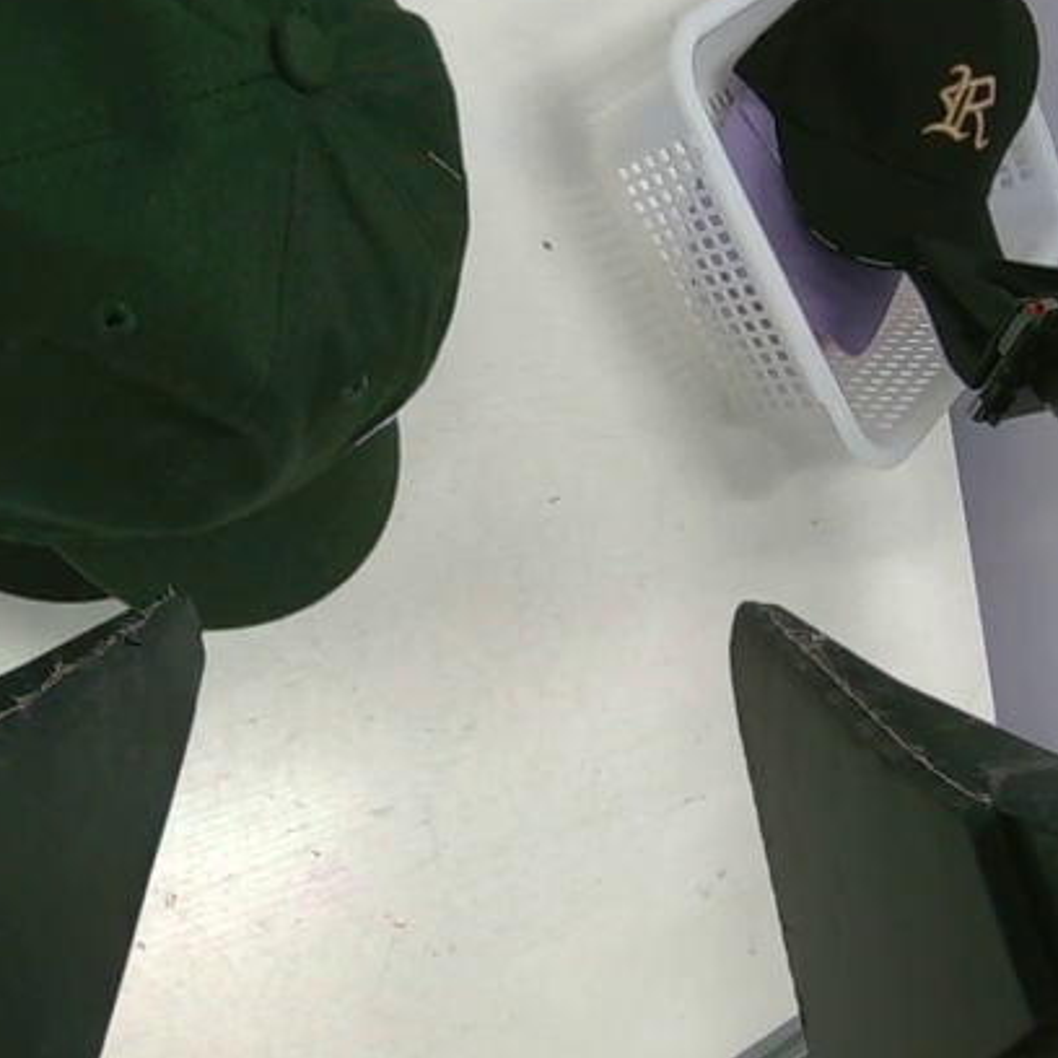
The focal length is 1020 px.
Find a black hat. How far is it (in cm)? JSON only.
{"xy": [895, 79], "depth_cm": 56.0}
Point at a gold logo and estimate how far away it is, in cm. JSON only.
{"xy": [971, 97], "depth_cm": 57.2}
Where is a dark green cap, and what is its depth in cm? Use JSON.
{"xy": [79, 190], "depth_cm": 18.8}
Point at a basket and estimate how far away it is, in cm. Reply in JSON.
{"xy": [890, 395], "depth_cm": 63.9}
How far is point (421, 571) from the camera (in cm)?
49.9
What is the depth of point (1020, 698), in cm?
83.5
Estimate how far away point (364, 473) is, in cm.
36.2
